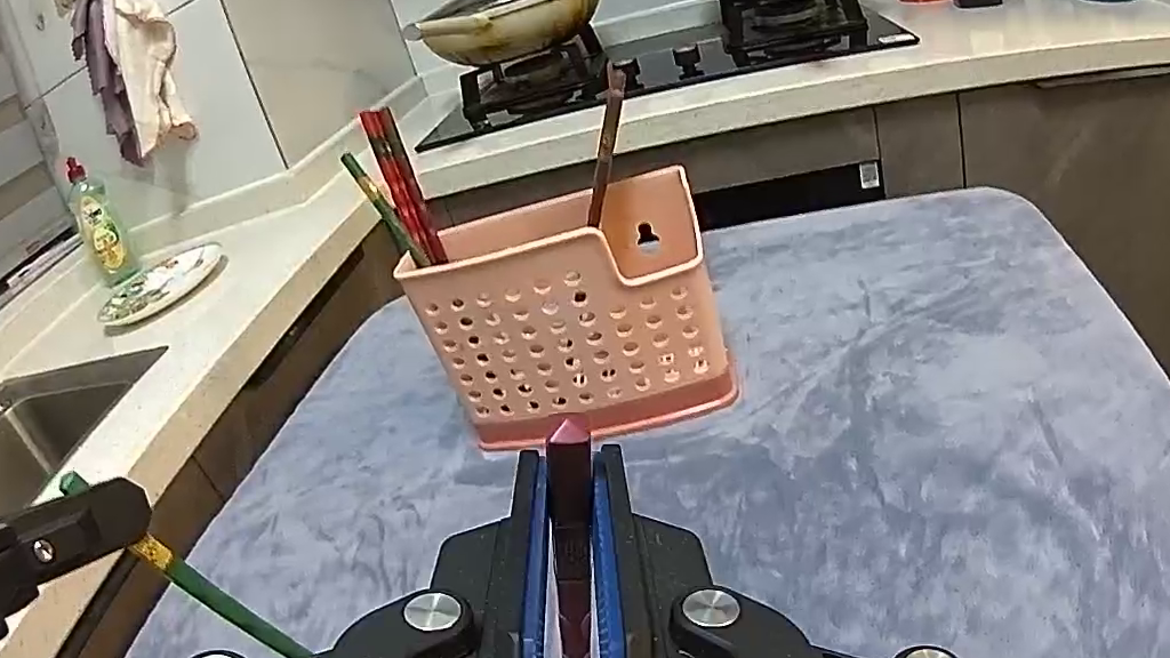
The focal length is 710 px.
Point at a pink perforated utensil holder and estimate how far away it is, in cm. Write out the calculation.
Location: (551, 317)
Edges: (439, 358), (710, 283)
Size in pixels = √((710 − 439)² + (358 − 283)²) = 281 px
True size ≈ 18.0 cm
Depth = focal length × true size ÷ size in pixels = 710 × 18.0 ÷ 281 = 45.5 cm
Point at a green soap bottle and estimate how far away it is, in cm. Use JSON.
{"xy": [106, 245], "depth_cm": 96.3}
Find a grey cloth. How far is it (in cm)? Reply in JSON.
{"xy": [956, 456], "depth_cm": 34.3}
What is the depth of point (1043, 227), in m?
0.496
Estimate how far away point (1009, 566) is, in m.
0.273
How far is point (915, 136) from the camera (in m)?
0.831
